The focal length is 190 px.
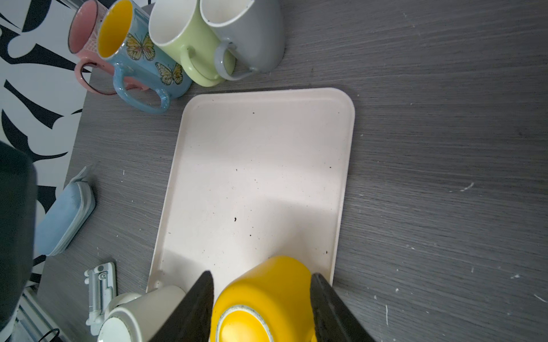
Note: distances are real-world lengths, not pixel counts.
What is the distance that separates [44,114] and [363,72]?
74.7cm

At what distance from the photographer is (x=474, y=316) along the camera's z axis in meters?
0.164

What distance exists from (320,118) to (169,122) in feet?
0.919

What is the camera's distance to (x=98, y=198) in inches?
16.80

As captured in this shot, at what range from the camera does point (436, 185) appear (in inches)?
7.37

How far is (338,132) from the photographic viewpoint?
0.754 feet

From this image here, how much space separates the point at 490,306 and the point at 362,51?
0.865ft

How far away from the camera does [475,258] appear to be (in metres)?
0.169

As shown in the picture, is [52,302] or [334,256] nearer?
[334,256]

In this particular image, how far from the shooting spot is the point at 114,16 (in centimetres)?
28.3

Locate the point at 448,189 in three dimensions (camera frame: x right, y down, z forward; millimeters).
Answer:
(179, 14, 183)

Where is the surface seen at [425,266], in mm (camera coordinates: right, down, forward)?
(156, 83, 182)

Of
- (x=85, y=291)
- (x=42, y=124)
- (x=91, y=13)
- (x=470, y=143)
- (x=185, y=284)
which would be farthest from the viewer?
(x=42, y=124)

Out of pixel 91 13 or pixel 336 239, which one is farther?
pixel 91 13

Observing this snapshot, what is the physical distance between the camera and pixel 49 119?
51.3 centimetres

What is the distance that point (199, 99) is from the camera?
1.069ft

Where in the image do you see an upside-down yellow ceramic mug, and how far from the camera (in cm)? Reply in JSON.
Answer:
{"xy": [267, 298], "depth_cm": 14.5}

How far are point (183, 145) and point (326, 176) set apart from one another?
0.242 meters
